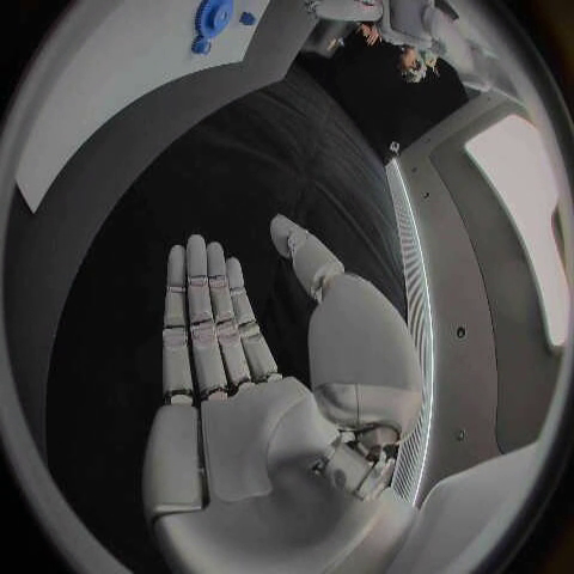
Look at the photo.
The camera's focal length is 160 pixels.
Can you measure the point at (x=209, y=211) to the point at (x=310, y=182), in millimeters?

About 697 millimeters.

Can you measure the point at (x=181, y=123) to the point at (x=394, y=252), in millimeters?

About 2020 millimeters.

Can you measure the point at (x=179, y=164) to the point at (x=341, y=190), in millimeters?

About 1157 millimeters.

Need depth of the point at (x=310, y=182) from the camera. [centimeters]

It's roughly 97.5 centimeters from the lens.

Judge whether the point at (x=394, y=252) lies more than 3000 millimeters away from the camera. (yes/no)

No

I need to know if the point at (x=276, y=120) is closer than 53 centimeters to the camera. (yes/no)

No

